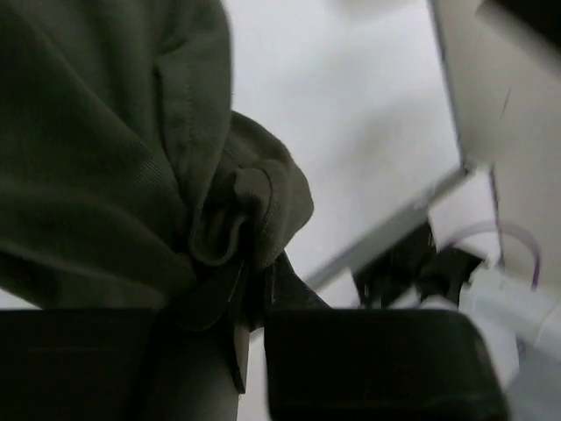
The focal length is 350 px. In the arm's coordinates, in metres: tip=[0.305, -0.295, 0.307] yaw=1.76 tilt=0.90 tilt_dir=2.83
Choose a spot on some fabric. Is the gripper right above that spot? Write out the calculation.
Fabric: pixel (135, 177)
Where the gripper would land: (141, 199)
Offset right in the image ≈ -0.045 m
Offset up in the image ≈ 0.032 m
Image right, in the arm's axes = (cos(yaw), sin(yaw)) = (cos(1.76), sin(1.76)) = (-0.188, 0.982)
Image up, in the arm's axes = (-sin(yaw), cos(yaw)) = (-0.982, -0.188)
Move = offset right · image right + offset up · image up = -0.045 · (-0.188, 0.982) + 0.032 · (-0.982, -0.188) = (-0.023, -0.050) m
Goal = tip + move = (0.305, -0.295) + (-0.023, -0.050) = (0.282, -0.345) m
Length of the move = √((-0.023)² + (-0.050)²) = 0.055 m
Lined up (within 0.02 m)? 0.055 ≥ 0.02, so no
